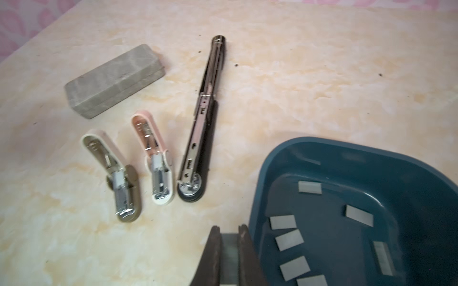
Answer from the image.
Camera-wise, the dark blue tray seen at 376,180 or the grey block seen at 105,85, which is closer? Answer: Closer: the dark blue tray
